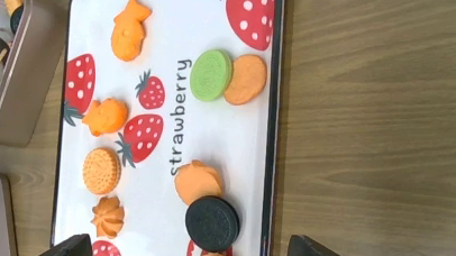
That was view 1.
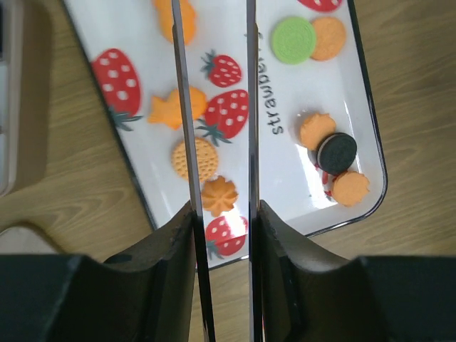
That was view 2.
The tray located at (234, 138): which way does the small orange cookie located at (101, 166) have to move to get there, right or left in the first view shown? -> Right.
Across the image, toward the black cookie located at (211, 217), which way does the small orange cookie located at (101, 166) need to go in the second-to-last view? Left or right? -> Right.
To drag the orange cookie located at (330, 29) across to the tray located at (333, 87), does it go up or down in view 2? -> Down.
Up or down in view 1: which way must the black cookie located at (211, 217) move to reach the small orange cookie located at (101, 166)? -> Up.
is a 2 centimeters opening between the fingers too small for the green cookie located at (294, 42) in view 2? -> Yes.
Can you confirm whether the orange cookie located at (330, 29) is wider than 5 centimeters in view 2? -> No.
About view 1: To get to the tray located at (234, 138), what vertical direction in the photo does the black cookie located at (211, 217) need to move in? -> Up.
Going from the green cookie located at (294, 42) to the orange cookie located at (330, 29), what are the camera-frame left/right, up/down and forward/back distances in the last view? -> Right by 3.8 centimeters, up by 1.5 centimeters, forward by 0.2 centimeters.
